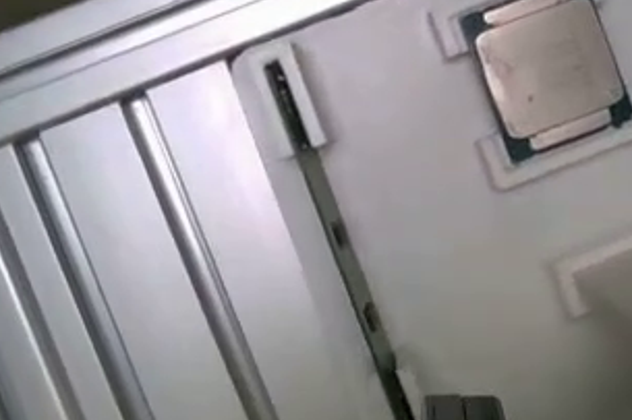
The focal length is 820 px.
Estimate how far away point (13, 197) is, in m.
0.28
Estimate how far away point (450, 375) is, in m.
0.28
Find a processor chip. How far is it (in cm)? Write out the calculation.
Pixel: (554, 83)
Edges: (487, 90), (610, 45)
Size in pixels = sqrt((610 - 487)**2 + (90 - 45)**2) = 131 px
Physical size ~ 4.4 cm
Distance = focal length * physical size / size in pixels = 820 * 4.4 / 131 = 27.5 cm
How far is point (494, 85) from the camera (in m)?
0.27
